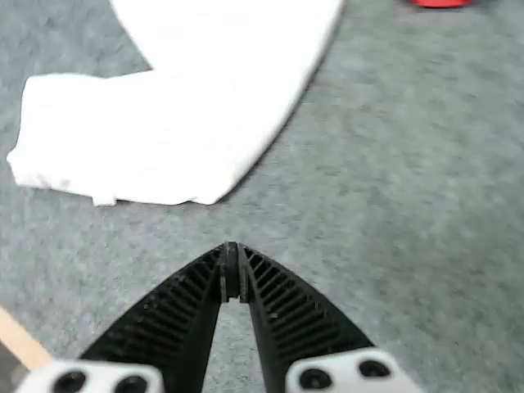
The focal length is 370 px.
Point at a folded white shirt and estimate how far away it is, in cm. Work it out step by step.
Location: (181, 107)
Opposite edges: (21, 102), (296, 102)
Apparent size = 296 − 21 = 275 px
Real size ≈ 18.5 cm
Depth = focal length × real size ÷ apparent size = 370 × 18.5 ÷ 275 = 24.9 cm
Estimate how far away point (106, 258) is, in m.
0.249
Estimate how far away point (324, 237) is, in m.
0.226
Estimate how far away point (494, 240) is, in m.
0.210
